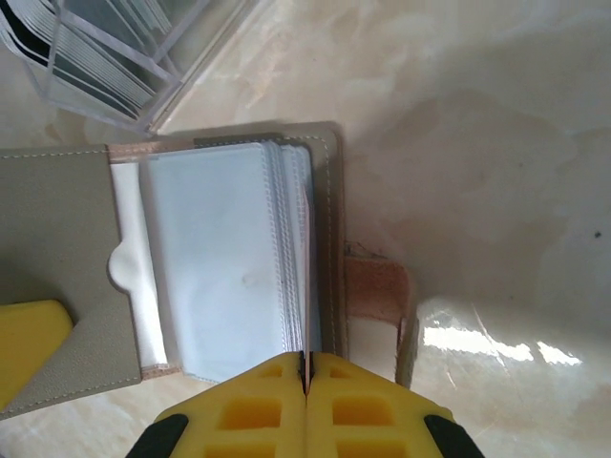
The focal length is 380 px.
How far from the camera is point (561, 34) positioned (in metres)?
0.084

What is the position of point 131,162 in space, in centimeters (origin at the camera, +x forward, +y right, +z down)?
(15.0, -7.0, -2.8)

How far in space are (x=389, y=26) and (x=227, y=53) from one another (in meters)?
0.057

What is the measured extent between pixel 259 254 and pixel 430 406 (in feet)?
0.258

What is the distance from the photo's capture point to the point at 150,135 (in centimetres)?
15.7

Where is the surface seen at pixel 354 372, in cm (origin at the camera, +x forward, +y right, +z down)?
(7.9, 1.0, 2.9)

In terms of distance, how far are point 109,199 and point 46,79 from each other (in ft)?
0.182

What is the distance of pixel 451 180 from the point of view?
10.2cm

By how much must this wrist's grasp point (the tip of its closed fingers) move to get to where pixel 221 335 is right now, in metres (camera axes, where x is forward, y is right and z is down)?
(0.053, -0.033, 0.005)

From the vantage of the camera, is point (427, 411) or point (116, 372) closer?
point (427, 411)

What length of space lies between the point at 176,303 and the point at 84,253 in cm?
4.2

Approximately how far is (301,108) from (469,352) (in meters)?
0.091

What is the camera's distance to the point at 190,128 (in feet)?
0.477

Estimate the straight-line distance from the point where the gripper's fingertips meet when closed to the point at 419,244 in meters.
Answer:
0.049

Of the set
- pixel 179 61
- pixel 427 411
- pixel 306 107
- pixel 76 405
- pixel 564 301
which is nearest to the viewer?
pixel 427 411

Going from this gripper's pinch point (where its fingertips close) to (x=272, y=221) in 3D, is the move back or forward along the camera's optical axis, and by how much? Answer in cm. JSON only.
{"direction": "forward", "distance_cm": 3.1}

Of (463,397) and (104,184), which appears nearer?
(463,397)

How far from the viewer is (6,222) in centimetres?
14.1

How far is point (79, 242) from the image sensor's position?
150 mm

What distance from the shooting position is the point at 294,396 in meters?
0.069

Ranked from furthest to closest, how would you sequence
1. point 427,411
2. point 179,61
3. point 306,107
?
point 179,61 > point 306,107 > point 427,411

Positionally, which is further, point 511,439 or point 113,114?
point 113,114

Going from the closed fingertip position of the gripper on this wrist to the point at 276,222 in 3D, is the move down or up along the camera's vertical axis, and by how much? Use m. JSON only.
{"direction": "up", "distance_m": 0.039}

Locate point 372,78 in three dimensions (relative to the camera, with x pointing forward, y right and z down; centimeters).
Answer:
(10.7, 1.9, -4.4)

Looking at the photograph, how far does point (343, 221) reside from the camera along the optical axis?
0.398 ft

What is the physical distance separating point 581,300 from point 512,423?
0.142 ft

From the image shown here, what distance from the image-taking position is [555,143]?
8.9 centimetres
